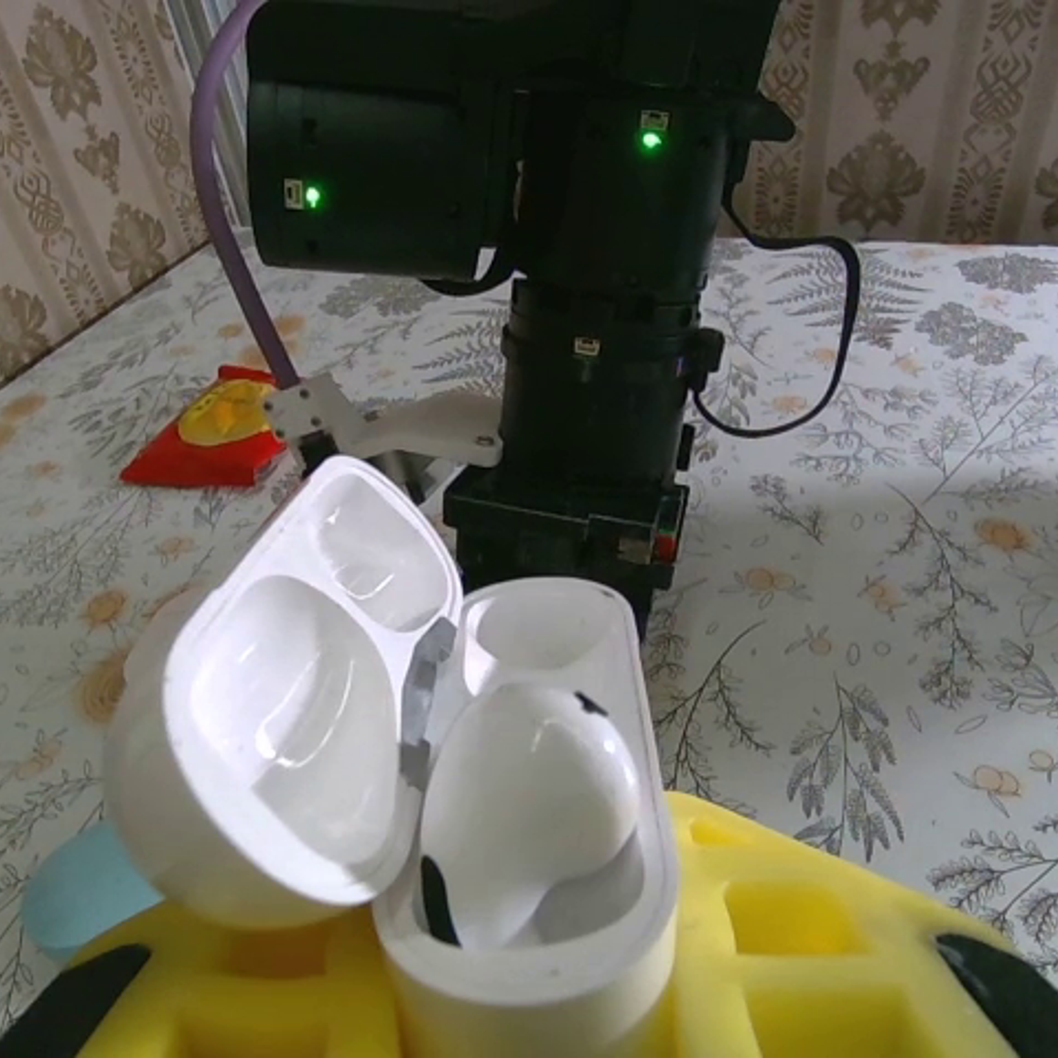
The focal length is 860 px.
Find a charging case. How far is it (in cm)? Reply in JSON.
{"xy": [289, 706], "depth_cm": 7.1}
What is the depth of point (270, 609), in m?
0.076
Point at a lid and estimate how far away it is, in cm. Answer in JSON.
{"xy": [305, 666], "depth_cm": 7.6}
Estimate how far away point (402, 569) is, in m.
0.099
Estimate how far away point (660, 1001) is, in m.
0.061
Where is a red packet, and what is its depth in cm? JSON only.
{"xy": [221, 441], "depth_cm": 46.3}
